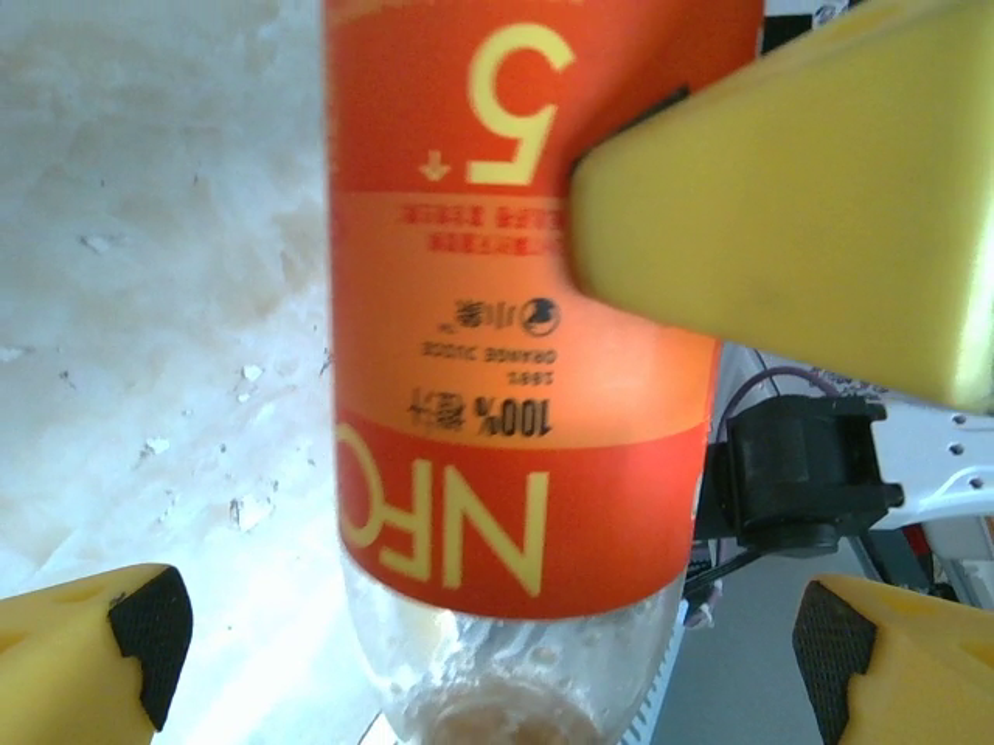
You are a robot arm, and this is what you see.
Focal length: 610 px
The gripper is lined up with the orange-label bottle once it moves 0.3 cm right and 3.6 cm up.
